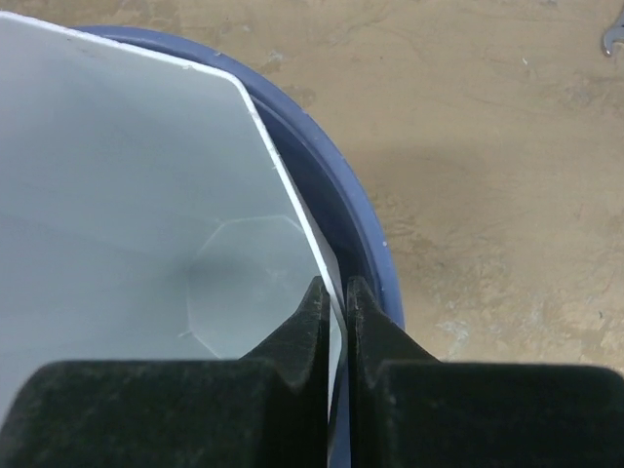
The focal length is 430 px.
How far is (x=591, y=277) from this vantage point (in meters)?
0.392

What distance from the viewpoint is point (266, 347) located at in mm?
86

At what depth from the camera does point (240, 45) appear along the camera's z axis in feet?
1.539

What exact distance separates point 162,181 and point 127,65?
10.8 centimetres

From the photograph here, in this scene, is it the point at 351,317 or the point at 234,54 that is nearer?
the point at 351,317

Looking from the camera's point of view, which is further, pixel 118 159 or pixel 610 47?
pixel 610 47

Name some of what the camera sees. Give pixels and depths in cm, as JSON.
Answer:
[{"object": "thin white wall", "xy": [99, 175], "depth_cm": 23.8}, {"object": "small wrench", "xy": [620, 23], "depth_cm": 40.2}]

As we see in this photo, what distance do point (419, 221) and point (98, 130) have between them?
0.997 feet

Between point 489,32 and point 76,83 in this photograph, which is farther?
point 489,32

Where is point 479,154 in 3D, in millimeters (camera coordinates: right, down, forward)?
(170, -81, 419)

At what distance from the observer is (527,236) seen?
405mm

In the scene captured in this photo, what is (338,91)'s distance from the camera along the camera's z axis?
447 mm

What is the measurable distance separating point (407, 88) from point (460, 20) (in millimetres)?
90

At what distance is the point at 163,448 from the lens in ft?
0.103

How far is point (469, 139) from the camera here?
0.421 meters

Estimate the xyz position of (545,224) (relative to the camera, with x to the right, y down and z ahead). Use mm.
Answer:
(232, -9, 403)

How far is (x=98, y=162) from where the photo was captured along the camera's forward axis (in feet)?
0.752

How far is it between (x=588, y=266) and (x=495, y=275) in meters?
0.090
